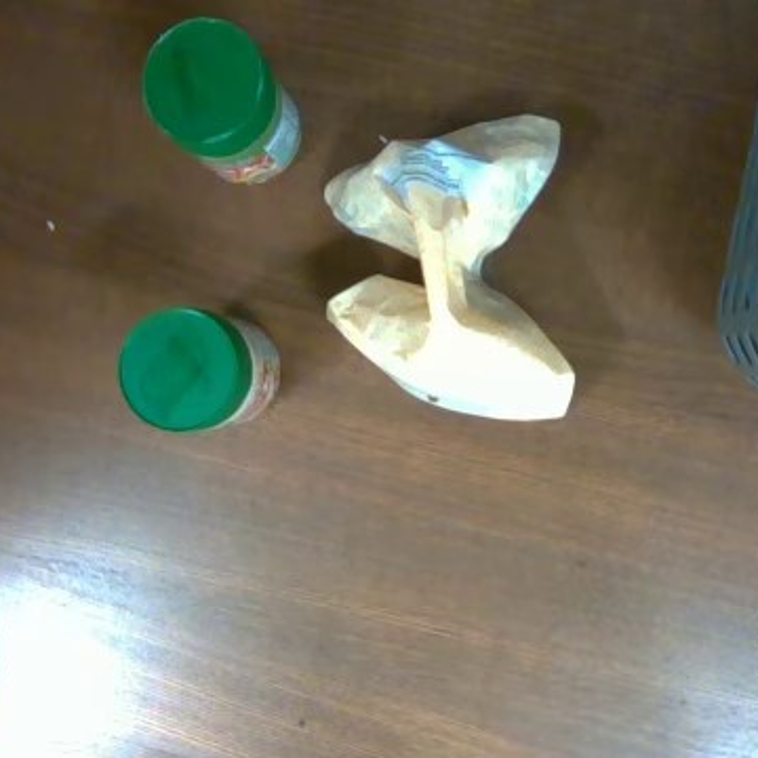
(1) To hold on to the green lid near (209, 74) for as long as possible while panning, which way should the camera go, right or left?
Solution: left
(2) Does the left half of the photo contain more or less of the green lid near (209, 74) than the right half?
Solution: more
